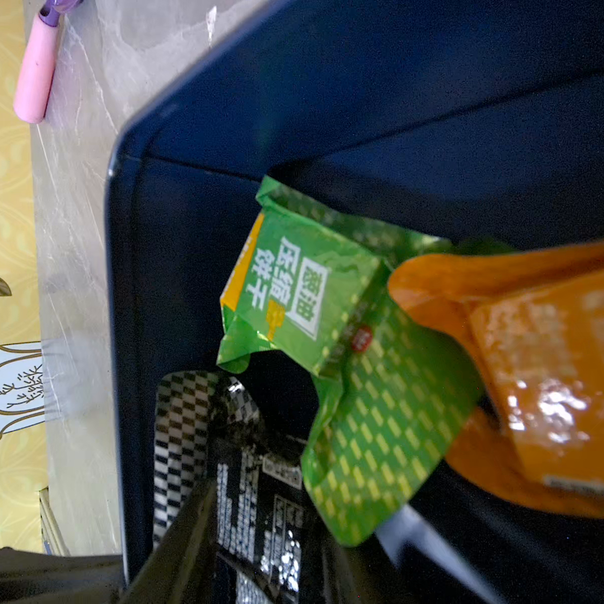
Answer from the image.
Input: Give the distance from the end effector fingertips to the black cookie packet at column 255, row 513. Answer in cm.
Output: The black cookie packet at column 255, row 513 is 0.4 cm away.
